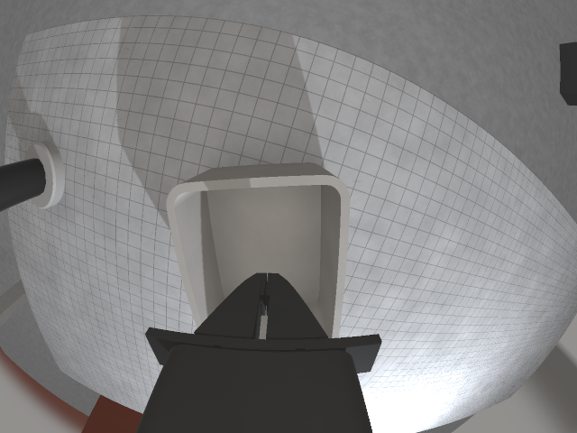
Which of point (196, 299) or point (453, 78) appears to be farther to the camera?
point (453, 78)

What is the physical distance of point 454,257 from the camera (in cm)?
26.5

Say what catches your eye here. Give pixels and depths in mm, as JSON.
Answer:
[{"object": "bin", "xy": [262, 234], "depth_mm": 240}]

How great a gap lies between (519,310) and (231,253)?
1.969 feet

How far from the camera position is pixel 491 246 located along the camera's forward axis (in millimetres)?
265

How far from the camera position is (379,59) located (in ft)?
2.726

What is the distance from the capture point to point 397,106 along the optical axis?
20.6cm

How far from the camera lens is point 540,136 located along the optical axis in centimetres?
92.8

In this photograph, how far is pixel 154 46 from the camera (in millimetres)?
175

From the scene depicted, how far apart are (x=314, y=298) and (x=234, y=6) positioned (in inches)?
44.08

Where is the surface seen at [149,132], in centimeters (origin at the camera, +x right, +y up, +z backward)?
(-14.0, 8.5, -20.4)

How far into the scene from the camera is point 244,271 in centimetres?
25.2

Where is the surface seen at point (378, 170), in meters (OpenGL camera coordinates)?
(0.089, 0.046, -0.226)

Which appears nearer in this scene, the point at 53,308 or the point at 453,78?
the point at 53,308

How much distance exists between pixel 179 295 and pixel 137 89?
0.239 meters

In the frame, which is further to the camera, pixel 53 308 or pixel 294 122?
pixel 53 308

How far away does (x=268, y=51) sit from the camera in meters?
0.187

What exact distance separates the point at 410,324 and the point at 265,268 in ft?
0.760
